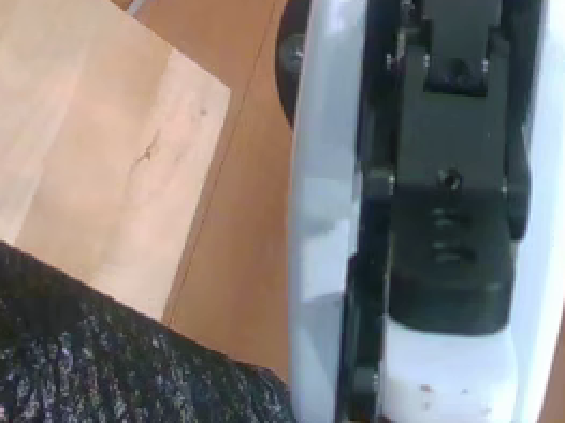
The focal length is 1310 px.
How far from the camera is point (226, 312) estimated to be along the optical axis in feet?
6.182

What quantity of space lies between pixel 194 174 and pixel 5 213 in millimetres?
129

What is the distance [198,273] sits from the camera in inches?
73.51

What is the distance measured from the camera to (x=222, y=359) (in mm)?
601

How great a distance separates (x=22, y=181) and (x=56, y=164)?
2.5cm

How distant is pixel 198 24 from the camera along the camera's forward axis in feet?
6.967

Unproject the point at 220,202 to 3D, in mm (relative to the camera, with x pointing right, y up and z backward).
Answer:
(-90, 12, -1924)

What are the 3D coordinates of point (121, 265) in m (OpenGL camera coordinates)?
(-0.084, -0.028, -0.701)

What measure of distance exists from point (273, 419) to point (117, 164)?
189 millimetres

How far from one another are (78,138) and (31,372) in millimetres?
207

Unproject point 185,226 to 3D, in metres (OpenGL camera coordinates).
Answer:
(-0.054, -0.009, -0.742)

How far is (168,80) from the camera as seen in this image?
776 millimetres

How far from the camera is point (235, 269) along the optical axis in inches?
75.35

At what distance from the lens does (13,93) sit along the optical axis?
697 mm

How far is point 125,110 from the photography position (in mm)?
745

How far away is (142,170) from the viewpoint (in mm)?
737
